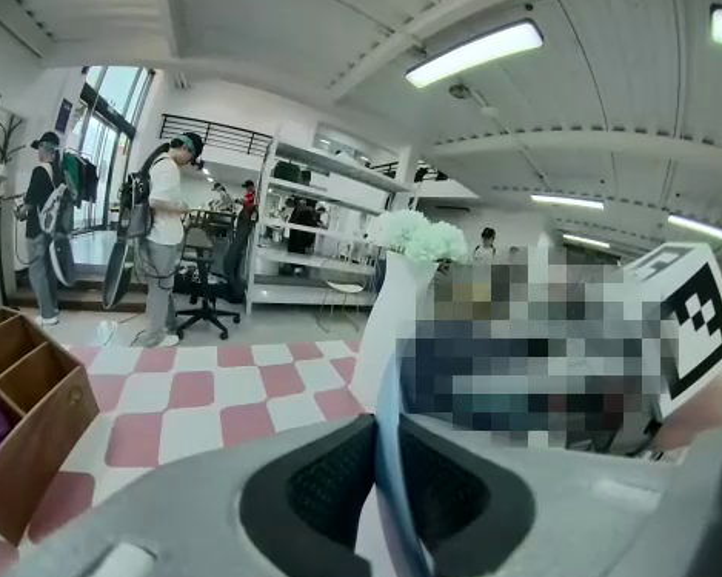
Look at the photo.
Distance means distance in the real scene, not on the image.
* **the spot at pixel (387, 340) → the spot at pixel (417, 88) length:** 9.8 feet
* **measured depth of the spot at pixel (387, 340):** 1.1 feet
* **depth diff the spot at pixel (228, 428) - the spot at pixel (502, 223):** -14.1 feet
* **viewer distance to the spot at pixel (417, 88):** 7.0 feet
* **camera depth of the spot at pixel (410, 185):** 10.7 feet
